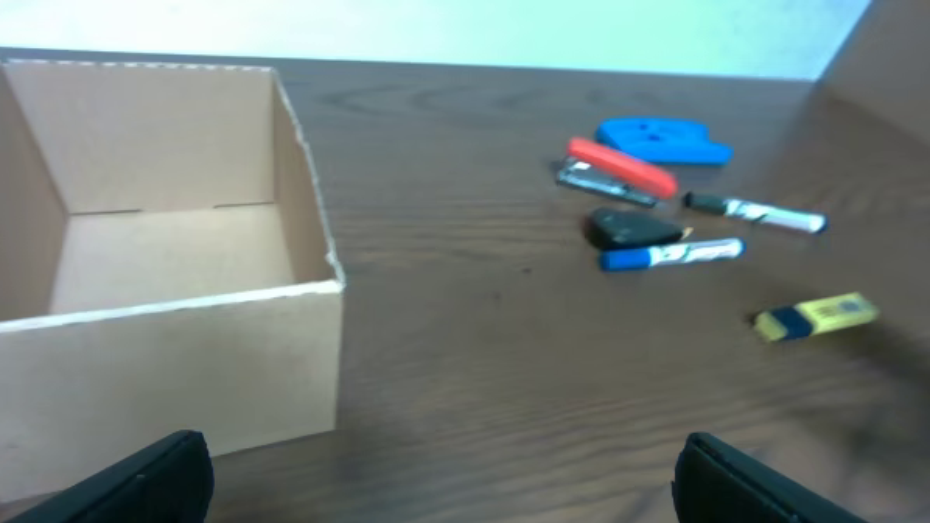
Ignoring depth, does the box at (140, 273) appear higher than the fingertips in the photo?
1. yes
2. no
1
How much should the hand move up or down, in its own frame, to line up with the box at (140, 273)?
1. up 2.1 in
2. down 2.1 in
2
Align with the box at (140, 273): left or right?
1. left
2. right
1
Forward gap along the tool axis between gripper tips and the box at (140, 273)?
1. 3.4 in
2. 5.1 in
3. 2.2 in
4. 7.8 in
4
